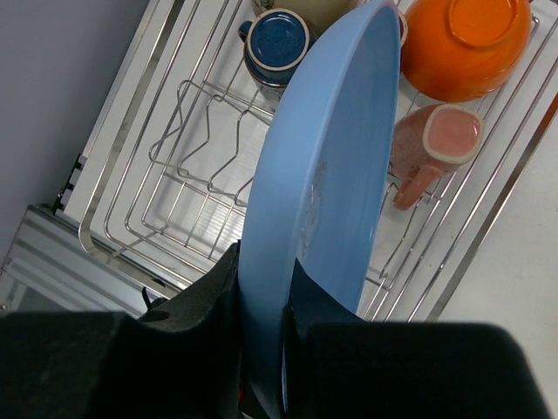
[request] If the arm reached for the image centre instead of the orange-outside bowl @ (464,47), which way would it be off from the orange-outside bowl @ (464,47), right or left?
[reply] left
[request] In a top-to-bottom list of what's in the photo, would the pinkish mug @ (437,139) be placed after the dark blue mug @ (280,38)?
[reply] yes
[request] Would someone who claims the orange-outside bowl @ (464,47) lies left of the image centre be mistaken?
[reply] yes
